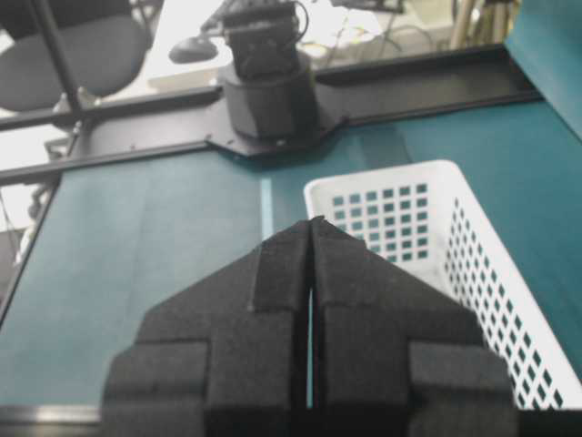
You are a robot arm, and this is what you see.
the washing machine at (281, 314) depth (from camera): washing machine not found
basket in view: yes
